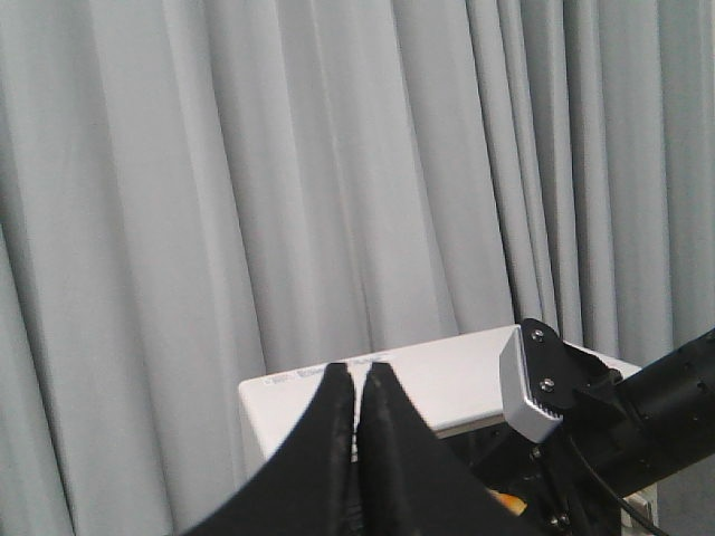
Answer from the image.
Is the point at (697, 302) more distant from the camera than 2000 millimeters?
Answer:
No
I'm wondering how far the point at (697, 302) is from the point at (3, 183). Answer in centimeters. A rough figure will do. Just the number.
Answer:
105
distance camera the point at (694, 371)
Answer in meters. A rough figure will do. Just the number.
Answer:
0.28
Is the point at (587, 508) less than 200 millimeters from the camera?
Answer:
No
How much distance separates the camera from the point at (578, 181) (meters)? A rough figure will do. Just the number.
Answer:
0.88
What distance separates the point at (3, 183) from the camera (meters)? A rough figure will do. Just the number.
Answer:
0.61
